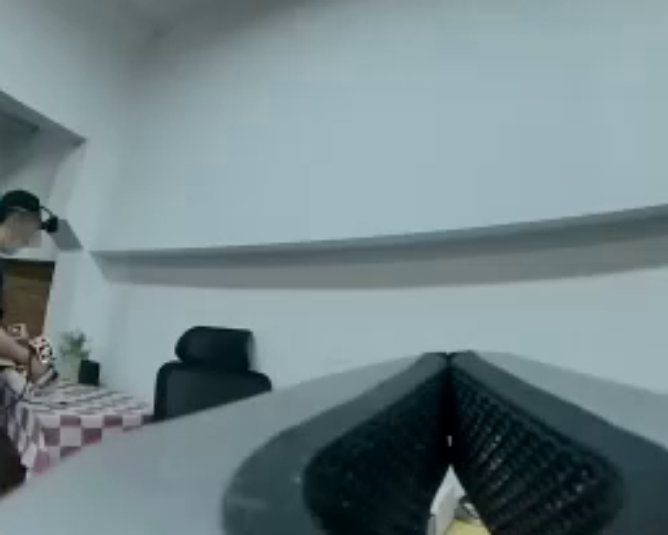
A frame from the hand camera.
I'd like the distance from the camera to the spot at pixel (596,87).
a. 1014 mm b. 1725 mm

a

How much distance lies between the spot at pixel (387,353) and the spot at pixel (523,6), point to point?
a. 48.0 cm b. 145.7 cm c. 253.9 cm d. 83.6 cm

b

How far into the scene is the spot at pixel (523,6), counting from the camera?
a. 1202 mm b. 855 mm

a

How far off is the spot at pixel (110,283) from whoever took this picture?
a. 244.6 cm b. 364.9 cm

a

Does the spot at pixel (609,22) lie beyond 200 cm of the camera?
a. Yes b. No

b

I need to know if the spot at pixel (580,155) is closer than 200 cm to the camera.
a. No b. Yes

b

